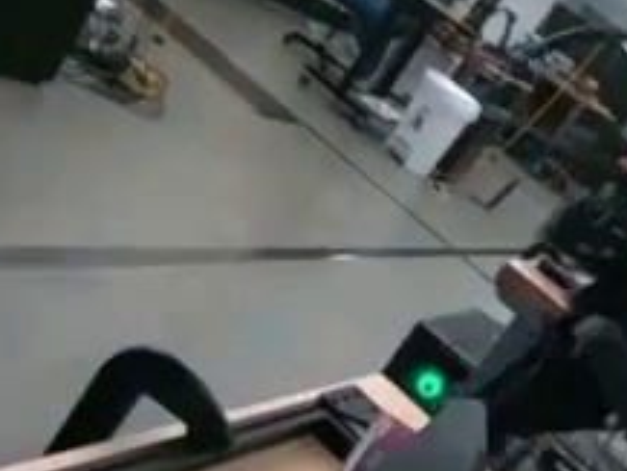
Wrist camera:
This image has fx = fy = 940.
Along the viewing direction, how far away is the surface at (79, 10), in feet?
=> 12.5 ft
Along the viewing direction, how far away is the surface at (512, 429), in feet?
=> 1.6 ft
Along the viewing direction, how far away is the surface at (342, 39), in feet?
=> 19.8 ft
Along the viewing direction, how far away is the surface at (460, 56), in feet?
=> 18.1 ft
